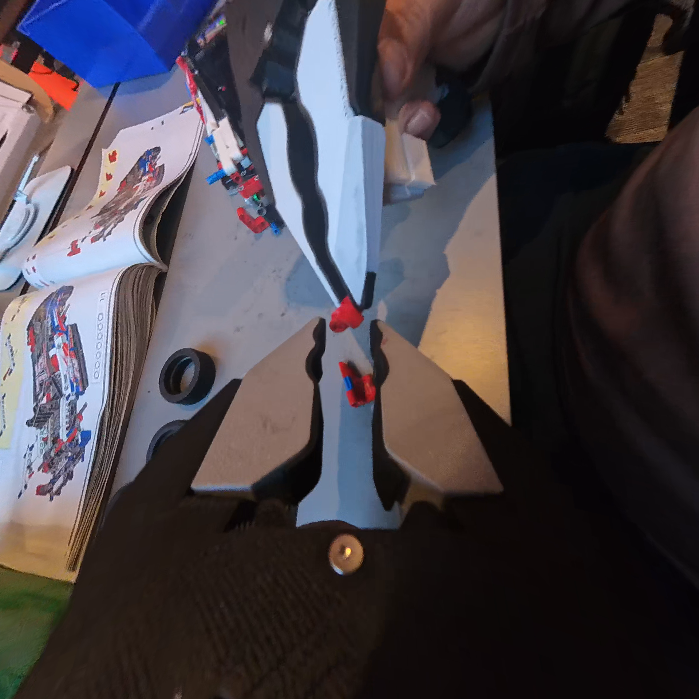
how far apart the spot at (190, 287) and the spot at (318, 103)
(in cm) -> 21.5 centimeters
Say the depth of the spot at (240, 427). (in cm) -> 7.8 centimeters
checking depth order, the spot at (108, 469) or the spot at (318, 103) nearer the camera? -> the spot at (318, 103)
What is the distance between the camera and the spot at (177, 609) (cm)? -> 4.4 centimeters
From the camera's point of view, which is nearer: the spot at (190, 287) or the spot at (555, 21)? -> the spot at (555, 21)
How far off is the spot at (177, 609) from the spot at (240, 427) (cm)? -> 3.9 centimeters
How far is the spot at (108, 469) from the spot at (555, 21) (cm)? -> 43.0 centimeters
